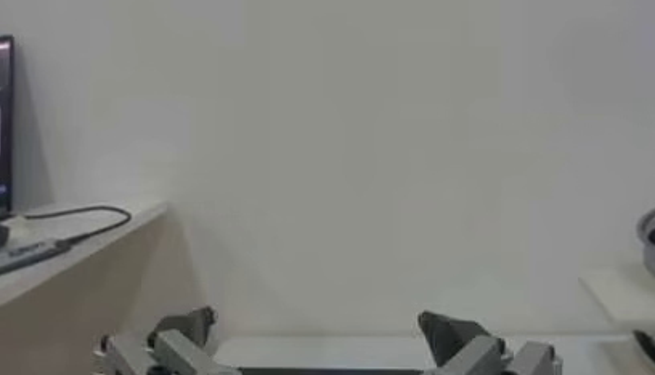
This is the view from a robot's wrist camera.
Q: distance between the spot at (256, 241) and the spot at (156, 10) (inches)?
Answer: 13.6 in
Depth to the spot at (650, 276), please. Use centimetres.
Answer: 35.1 cm
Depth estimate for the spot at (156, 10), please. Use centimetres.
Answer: 71.1 cm
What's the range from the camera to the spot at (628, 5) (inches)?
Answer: 24.6 in
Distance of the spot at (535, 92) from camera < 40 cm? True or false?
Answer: False
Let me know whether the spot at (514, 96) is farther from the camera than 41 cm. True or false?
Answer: True
